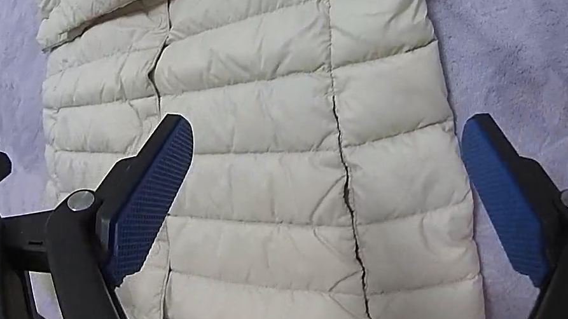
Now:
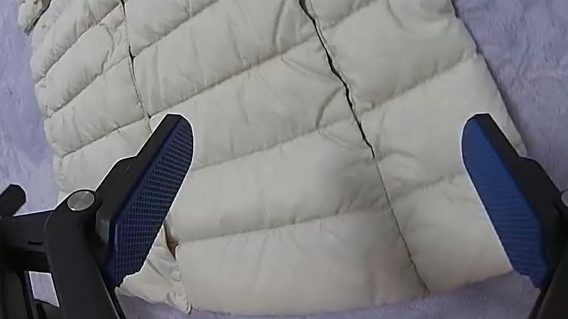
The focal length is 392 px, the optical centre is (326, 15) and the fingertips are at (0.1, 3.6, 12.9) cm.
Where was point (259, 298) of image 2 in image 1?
out of view
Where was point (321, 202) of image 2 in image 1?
out of view
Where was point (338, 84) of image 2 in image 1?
[358, 268]
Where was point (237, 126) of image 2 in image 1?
[257, 264]
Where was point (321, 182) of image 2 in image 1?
out of view
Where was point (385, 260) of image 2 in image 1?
out of view
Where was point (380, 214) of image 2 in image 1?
out of view
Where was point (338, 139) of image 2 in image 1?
[345, 306]
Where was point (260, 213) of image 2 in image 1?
out of view
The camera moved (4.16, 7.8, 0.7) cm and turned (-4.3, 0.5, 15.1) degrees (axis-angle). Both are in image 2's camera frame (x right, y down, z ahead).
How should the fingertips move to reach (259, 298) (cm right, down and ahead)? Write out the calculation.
Match in image 1: out of view, so can't triangulate
Depth ≈ 16.1 cm
Right of the camera ≈ -3.5 cm
Down from the camera ≈ 14.6 cm
From the fingertips = (right, down, depth) - fingertips = (-3.5, 14.6, 16.1) - (0.1, 3.6, 12.9) = (-3.6, 11.0, 3.2) cm
Between the fingers? no
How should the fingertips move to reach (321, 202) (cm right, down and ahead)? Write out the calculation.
Match in image 1: out of view, so can't triangulate
Depth ≈ 16.3 cm
Right of the camera ≈ -0.2 cm
Down from the camera ≈ 8.5 cm
From the fingertips = (right, down, depth) - fingertips = (-0.2, 8.5, 16.3) - (0.1, 3.6, 12.9) = (-0.3, 4.9, 3.4) cm
Between the fingers? no
